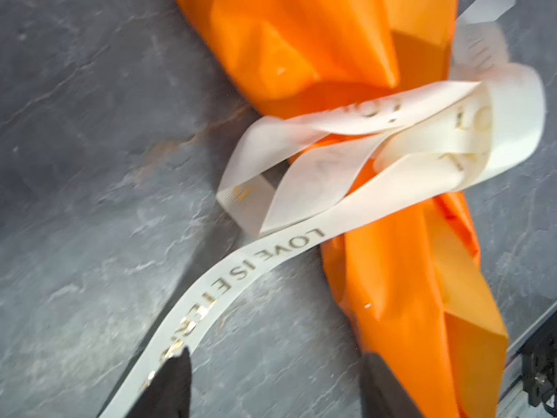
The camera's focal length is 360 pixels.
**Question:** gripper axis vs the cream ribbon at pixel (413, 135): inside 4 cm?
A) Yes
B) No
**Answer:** B

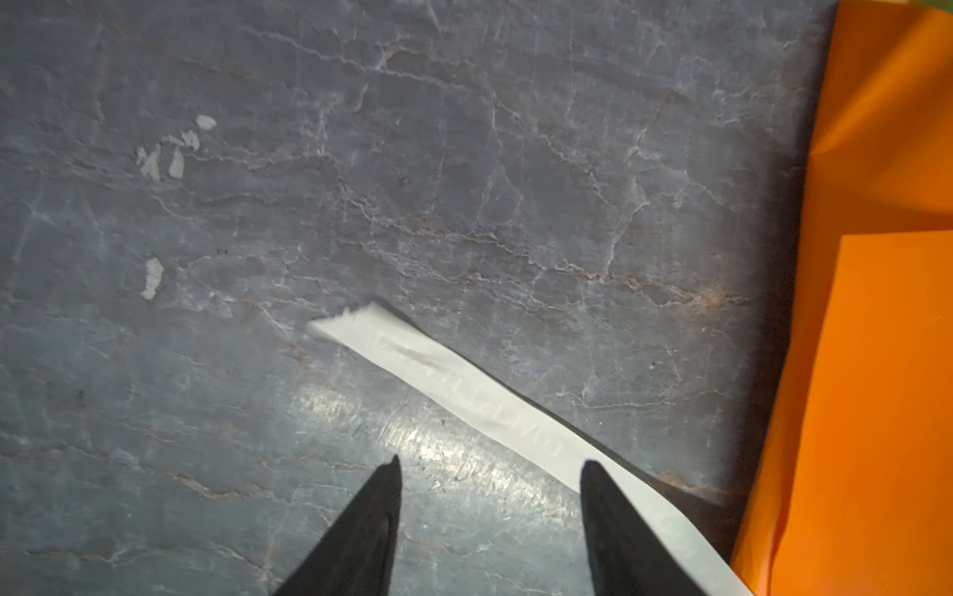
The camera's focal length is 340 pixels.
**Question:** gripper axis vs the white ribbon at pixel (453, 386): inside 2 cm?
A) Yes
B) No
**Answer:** B

